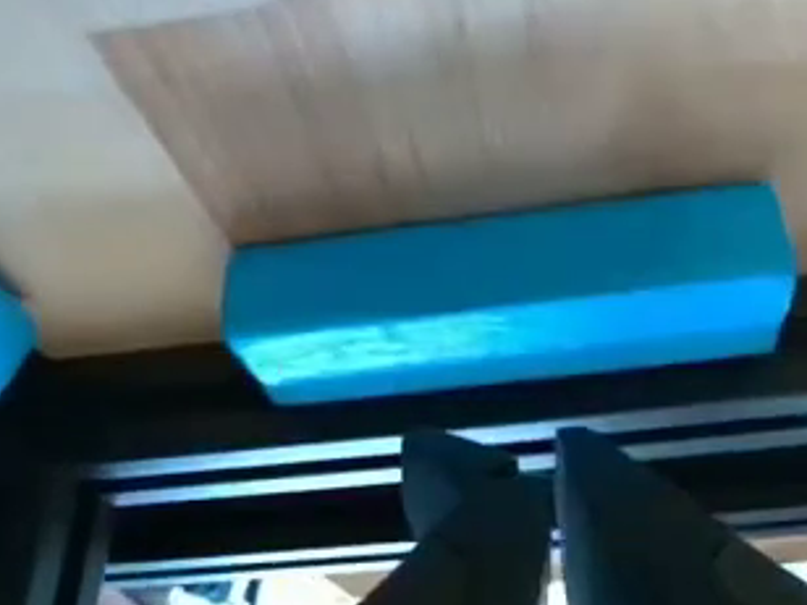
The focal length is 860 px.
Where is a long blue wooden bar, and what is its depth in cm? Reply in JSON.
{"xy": [509, 294], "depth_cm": 11.2}
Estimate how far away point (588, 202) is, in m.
0.119
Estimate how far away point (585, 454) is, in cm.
9.2
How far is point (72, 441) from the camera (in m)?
0.135
